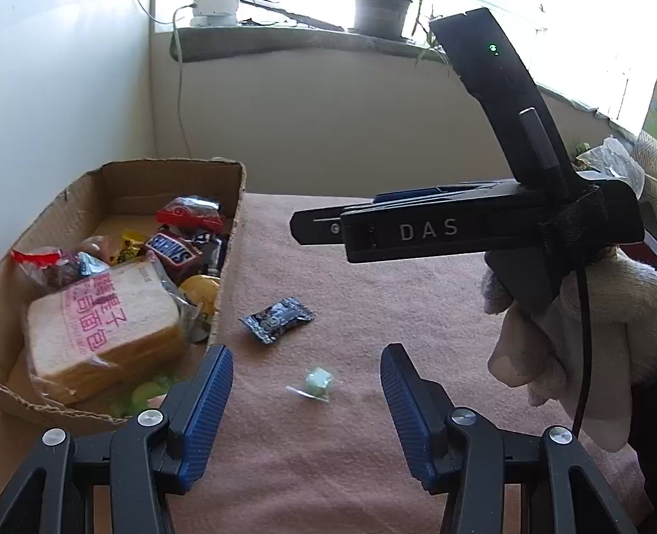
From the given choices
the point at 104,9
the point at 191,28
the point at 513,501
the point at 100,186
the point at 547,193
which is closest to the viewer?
the point at 547,193

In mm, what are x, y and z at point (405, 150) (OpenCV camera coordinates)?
(191, -282, 791)

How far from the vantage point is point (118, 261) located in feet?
0.829

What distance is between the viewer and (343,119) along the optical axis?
72.4cm

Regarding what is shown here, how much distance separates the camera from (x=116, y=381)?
16.1cm

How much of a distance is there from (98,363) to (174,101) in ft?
2.216

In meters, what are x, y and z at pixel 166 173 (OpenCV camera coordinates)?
(-0.159, -0.093, 0.305)

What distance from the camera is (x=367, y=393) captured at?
0.677ft

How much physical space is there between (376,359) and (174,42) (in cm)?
71.3

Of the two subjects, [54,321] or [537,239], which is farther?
[54,321]

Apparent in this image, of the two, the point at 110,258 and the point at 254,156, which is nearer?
the point at 110,258

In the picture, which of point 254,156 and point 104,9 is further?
point 254,156

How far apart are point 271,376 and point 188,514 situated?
4.03 inches

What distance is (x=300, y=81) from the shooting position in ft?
2.166

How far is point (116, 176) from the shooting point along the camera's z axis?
0.968 feet

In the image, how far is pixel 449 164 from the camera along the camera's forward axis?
0.831m

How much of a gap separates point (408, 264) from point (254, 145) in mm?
549

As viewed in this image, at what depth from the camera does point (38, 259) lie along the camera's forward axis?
0.569 feet

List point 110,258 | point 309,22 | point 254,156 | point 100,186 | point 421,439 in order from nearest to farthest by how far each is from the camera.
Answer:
point 421,439 → point 110,258 → point 100,186 → point 254,156 → point 309,22

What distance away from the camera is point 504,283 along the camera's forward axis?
0.156m

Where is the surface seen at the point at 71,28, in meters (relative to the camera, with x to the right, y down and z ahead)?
(-0.328, -0.312, 0.268)

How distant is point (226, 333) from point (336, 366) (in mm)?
79

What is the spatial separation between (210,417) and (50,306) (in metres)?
0.169
